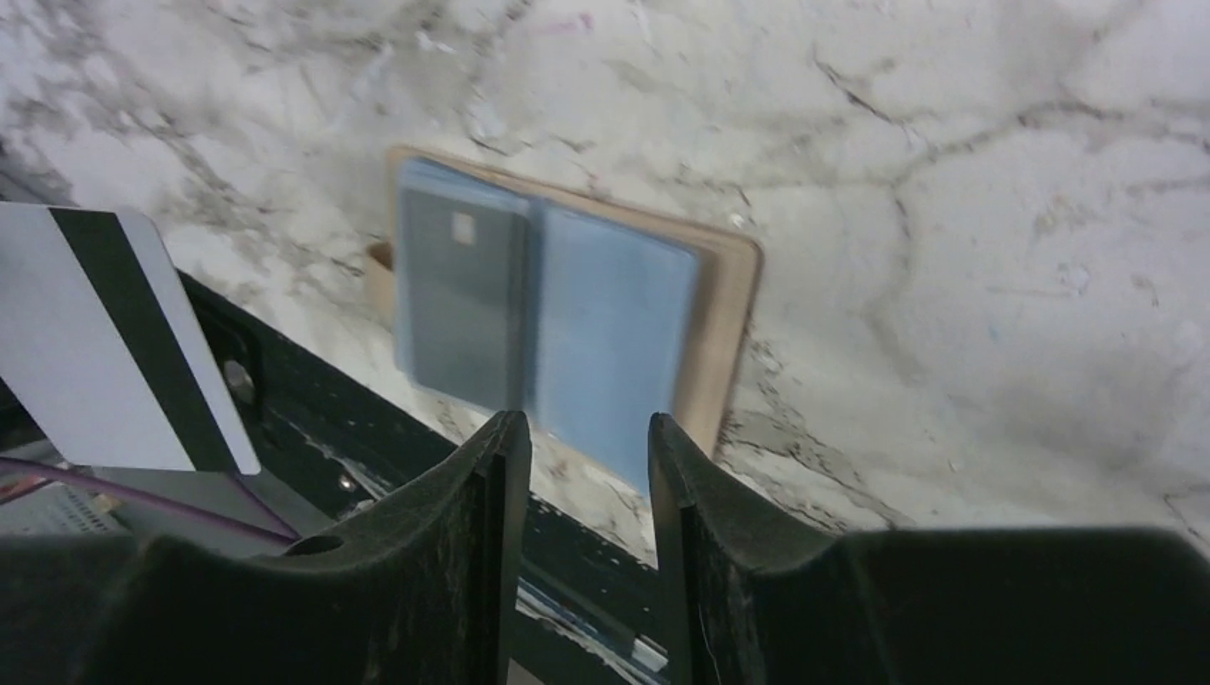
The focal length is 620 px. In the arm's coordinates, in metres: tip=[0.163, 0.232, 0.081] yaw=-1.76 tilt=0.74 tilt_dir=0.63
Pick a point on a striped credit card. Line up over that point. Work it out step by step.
Striped credit card: at (94, 274)
Going straight down, the gripper lands at: (710, 336)
Offset right in the image ≈ -0.081 m
Offset up in the image ≈ 0.040 m
Image right, in the arm's axes = (cos(yaw), sin(yaw)) = (cos(-1.76), sin(-1.76)) = (-0.188, -0.982)
Image up, in the arm's axes = (-sin(yaw), cos(yaw)) = (0.982, -0.188)
Move = offset right × image right + offset up × image up = -0.081 × (-0.188, -0.982) + 0.040 × (0.982, -0.188) = (0.055, 0.072) m
Target = tip + move = (0.163, 0.232) + (0.055, 0.072) = (0.218, 0.304) m
Distance to move = √(0.055² + 0.072²) = 0.091 m
Lined up before moving (within 0.02 m)? 0.091 ≥ 0.02, so no
